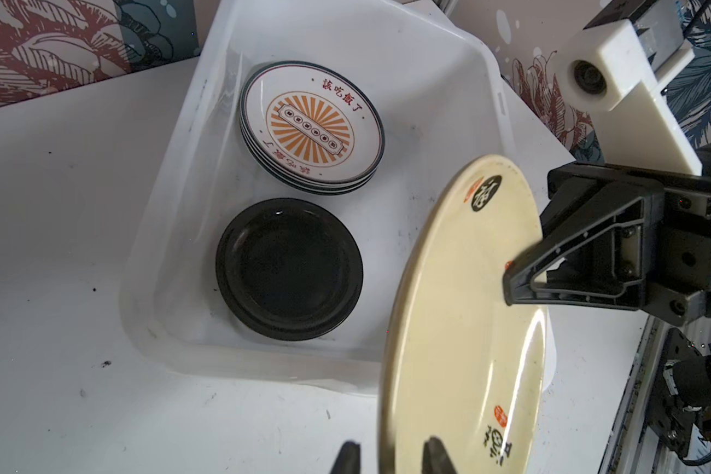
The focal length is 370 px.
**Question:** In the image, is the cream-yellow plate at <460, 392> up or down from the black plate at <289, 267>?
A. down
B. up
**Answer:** A

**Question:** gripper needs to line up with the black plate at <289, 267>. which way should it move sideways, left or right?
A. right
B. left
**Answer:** B

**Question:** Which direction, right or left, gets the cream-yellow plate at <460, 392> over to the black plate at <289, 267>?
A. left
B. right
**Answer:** A

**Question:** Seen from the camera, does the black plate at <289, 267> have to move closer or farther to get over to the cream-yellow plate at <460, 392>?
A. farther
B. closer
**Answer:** B

